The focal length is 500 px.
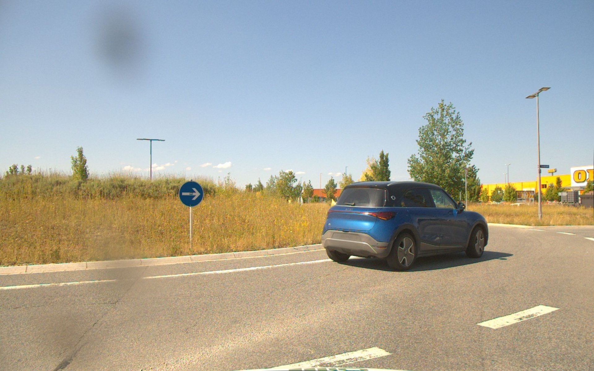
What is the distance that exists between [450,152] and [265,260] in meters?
47.1

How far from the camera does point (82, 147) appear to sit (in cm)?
1952

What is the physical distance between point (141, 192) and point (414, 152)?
3892 centimetres

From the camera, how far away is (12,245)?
1000cm

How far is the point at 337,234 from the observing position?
9.21 metres

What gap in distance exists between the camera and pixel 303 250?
12134 millimetres

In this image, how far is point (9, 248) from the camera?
456 inches

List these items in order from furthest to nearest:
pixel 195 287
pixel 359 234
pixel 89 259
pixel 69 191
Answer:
pixel 69 191 → pixel 89 259 → pixel 359 234 → pixel 195 287

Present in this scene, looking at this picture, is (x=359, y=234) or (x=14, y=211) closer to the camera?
(x=359, y=234)

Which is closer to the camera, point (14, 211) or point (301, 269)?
point (301, 269)

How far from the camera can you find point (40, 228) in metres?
12.5

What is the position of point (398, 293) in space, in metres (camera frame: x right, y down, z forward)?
(1.40, 1.53, 7.23)

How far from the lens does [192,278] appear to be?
8.49 metres

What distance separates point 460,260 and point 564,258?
229 cm

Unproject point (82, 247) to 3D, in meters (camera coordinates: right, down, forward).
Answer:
(-5.07, 1.43, 11.53)

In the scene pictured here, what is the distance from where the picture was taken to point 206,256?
417 inches

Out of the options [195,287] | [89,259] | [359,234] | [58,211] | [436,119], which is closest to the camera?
[195,287]

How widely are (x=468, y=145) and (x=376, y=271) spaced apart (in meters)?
45.6

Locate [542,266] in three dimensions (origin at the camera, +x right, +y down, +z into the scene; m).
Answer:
(4.64, 1.54, 9.64)

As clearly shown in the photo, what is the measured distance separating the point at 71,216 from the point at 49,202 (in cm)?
156

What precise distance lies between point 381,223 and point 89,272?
530 cm

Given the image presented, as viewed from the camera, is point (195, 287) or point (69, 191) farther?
point (69, 191)

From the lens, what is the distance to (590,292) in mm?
7107
